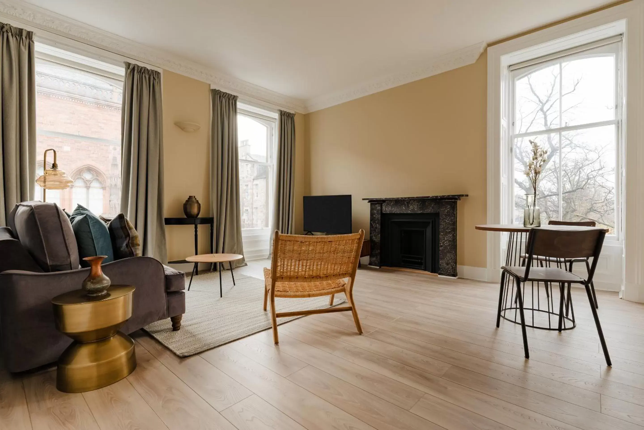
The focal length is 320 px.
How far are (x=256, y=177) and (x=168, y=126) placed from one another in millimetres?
1731

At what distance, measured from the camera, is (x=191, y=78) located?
4508 millimetres

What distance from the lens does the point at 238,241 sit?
16.3 feet

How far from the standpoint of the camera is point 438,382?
5.23 ft

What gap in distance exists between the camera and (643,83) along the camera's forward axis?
302cm

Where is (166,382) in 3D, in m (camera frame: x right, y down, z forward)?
(-0.79, 0.85, 1.60)

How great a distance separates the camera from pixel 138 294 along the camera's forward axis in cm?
200

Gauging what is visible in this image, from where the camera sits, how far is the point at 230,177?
4.83 metres

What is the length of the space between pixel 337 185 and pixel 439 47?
8.48 feet

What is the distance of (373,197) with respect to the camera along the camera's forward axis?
5059 mm

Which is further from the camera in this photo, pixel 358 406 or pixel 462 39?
pixel 462 39

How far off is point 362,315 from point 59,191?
363 centimetres

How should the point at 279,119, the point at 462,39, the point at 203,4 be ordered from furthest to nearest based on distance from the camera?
the point at 279,119
the point at 462,39
the point at 203,4

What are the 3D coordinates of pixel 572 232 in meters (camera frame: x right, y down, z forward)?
(1.43, 0.10, 1.81)

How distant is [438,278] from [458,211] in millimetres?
921

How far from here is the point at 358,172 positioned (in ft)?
17.4

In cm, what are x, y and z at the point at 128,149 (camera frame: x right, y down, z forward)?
(-236, -80, 388)

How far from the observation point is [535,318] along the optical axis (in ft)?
8.44

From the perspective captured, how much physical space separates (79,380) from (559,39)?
504cm

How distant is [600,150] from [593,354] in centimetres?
270

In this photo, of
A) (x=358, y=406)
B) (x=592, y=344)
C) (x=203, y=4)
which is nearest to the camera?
(x=358, y=406)

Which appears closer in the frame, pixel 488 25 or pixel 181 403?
pixel 181 403

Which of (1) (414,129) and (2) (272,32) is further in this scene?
(1) (414,129)
